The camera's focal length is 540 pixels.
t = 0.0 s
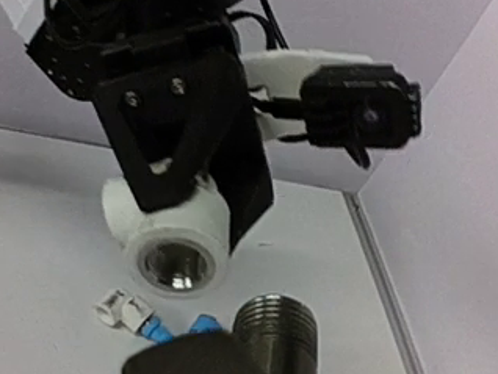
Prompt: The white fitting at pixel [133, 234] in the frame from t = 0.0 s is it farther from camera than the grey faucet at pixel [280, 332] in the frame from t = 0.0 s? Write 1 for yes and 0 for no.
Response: 1

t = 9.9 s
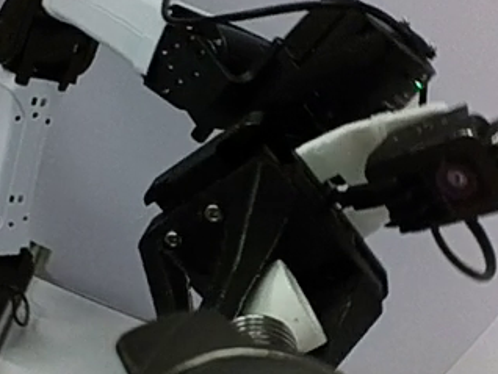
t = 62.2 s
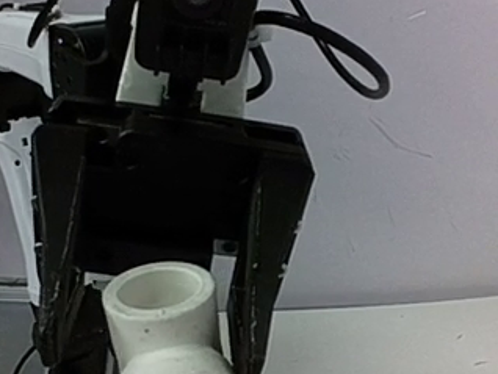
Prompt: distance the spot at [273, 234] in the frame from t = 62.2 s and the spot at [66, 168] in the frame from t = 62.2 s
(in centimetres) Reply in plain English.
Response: From the spot at [273, 234] in the frame from t = 62.2 s to the spot at [66, 168] in the frame from t = 62.2 s it is 6.8 centimeters.

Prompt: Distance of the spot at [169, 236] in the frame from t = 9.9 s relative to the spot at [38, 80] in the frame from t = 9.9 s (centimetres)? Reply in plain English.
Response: The spot at [38, 80] in the frame from t = 9.9 s and the spot at [169, 236] in the frame from t = 9.9 s sit about 34.5 centimeters from each other.

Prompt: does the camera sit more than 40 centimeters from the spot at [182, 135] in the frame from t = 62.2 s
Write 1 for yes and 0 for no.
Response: 0

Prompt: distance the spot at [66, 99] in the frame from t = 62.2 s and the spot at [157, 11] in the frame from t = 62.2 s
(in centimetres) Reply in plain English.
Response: Taking depth into account, the spot at [66, 99] in the frame from t = 62.2 s and the spot at [157, 11] in the frame from t = 62.2 s are 6.0 centimeters apart.

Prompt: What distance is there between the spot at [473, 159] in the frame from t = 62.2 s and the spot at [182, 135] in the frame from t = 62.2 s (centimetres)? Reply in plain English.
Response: The actual distance between the spot at [473, 159] in the frame from t = 62.2 s and the spot at [182, 135] in the frame from t = 62.2 s is close to 69.7 centimeters.

